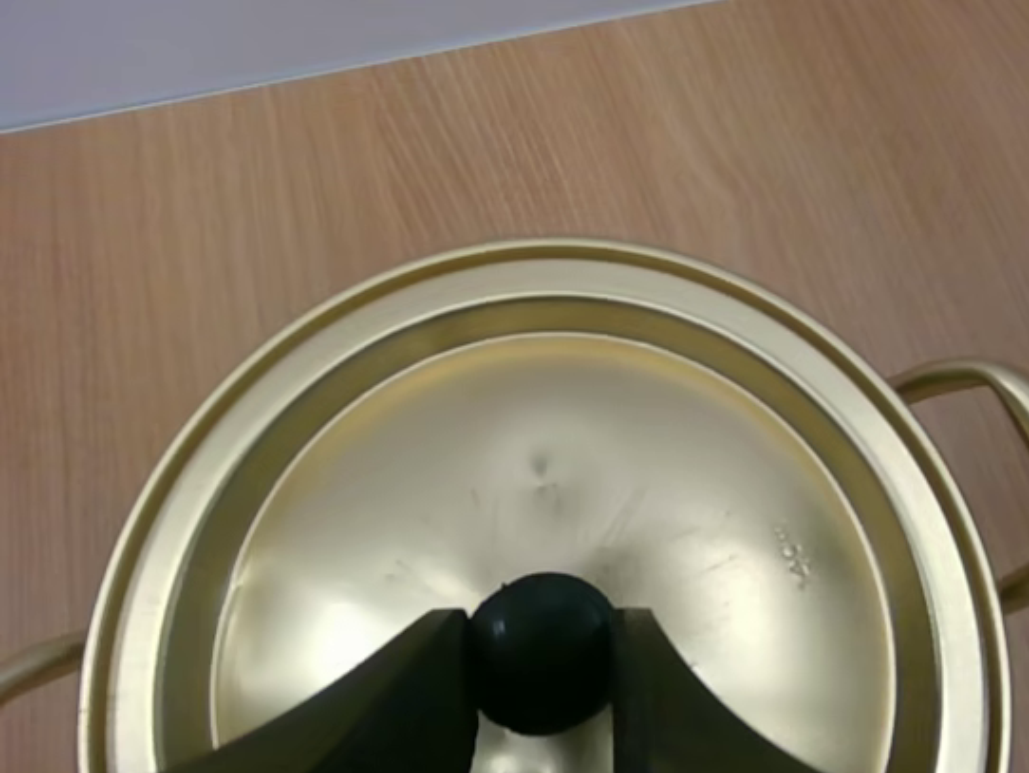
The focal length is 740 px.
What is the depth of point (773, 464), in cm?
15.9
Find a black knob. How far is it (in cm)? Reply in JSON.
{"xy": [542, 631], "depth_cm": 11.8}
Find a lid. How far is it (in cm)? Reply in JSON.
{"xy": [614, 414], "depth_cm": 16.2}
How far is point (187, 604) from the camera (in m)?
0.146
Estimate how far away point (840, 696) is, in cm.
14.7
